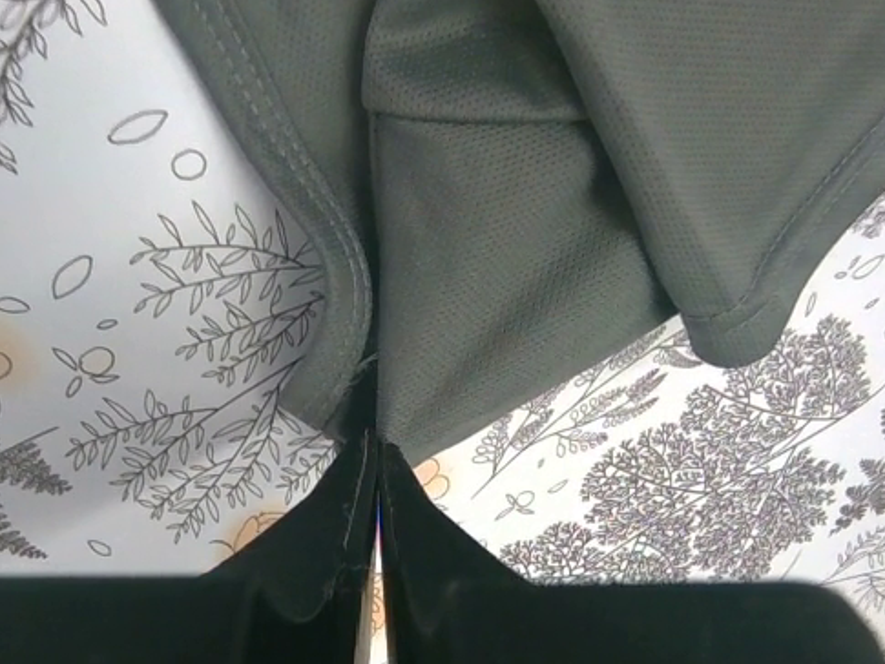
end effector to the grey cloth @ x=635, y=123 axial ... 0.043 m
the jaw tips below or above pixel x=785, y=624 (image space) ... above
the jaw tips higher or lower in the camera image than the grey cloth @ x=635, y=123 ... lower
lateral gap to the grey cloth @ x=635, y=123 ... right: 0.050 m
